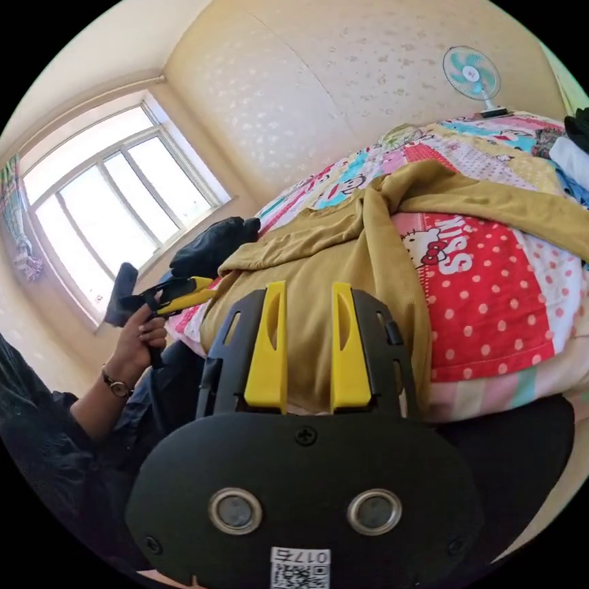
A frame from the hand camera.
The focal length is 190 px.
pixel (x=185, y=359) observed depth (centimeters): 46.5
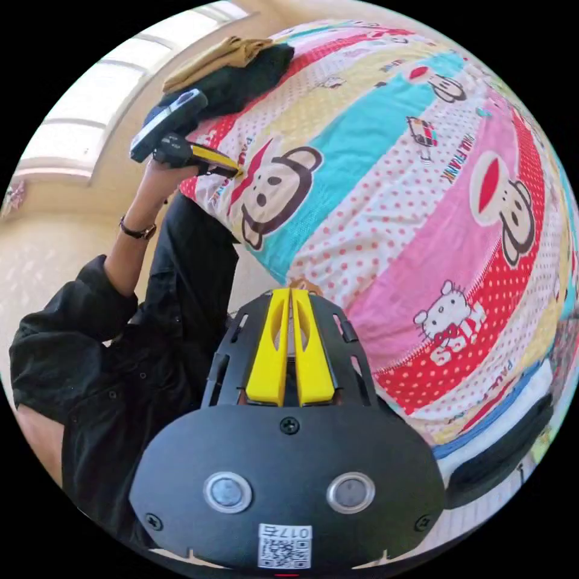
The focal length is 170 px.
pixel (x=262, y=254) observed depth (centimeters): 37.1
